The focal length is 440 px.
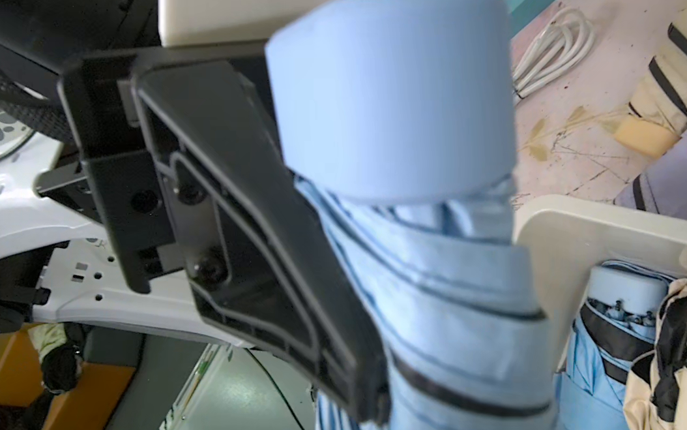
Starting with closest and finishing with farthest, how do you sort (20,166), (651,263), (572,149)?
(651,263) < (20,166) < (572,149)

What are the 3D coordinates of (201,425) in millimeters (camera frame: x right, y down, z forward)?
(-248, 355, 851)

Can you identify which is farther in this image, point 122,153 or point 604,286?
point 604,286

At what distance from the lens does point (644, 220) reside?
0.701 ft

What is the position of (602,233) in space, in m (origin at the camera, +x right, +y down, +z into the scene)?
(0.161, 0.011, 0.249)

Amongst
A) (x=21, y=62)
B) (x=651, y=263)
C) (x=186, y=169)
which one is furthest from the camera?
(x=651, y=263)

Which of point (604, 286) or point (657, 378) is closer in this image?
point (657, 378)

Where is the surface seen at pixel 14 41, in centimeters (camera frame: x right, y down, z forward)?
(-10.9, -5.5, 16.8)

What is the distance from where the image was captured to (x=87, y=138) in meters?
0.127

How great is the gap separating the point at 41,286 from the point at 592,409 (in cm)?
44.1

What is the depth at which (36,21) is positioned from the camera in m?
0.164

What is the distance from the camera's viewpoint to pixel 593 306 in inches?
11.58

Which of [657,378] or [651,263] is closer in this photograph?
[657,378]

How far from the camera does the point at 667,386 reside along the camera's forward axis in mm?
222

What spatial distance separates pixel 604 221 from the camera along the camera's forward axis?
0.755 feet

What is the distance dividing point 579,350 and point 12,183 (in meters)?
0.373

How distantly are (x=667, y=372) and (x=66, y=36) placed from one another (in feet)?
1.038

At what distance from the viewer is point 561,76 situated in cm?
45.2

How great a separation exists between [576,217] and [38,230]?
33.3 cm

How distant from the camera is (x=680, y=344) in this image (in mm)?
220

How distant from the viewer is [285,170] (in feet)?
0.299

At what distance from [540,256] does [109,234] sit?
0.255 m

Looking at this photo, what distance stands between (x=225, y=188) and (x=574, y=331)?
0.962ft
